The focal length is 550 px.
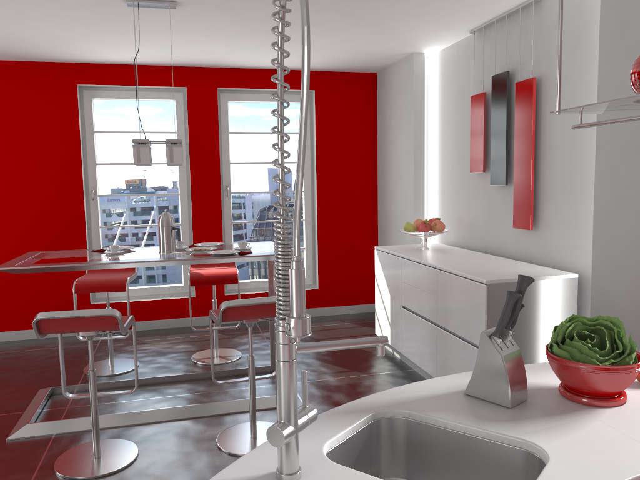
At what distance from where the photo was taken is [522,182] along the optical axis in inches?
148

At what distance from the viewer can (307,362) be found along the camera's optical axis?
4468 mm

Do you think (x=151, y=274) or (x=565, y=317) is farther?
(x=151, y=274)

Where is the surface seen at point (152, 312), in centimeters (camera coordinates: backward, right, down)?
(-558, -168, 73)

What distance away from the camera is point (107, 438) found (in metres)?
3.19

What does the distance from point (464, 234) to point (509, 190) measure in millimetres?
739

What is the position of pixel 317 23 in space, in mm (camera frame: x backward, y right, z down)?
(-4054, -16, -1584)

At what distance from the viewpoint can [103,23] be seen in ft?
13.0

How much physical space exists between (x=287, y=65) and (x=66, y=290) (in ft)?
10.1

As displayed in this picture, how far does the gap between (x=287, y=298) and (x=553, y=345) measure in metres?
0.82

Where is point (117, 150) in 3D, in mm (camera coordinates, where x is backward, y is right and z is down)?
(-5467, -2000, -878)

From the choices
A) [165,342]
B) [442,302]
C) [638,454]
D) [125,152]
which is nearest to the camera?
[638,454]

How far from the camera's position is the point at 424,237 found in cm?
449

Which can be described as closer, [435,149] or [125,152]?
[435,149]

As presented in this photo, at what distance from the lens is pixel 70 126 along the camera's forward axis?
523cm

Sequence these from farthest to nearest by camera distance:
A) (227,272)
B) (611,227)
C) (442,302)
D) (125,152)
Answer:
(125,152) > (227,272) > (442,302) > (611,227)

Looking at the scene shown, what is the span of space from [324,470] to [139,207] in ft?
16.1

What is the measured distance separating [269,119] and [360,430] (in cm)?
485

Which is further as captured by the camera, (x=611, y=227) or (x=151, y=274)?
(x=151, y=274)

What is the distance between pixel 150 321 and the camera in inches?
219

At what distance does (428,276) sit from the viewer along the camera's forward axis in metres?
3.83

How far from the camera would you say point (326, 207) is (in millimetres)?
5928

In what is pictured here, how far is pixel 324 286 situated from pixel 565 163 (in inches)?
123
